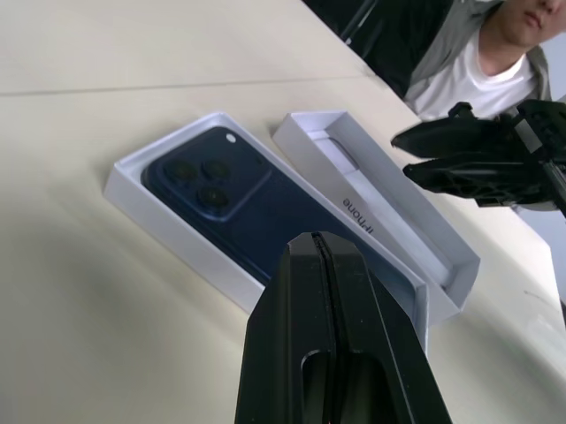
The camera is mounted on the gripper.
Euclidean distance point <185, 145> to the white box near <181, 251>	59 millimetres
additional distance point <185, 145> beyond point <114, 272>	43 millimetres
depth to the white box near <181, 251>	157 millimetres
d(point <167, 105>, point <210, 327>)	153 millimetres
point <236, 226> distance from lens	165 millimetres
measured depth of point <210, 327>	147 millimetres
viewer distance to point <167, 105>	229 millimetres
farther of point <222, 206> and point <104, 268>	point <222, 206>
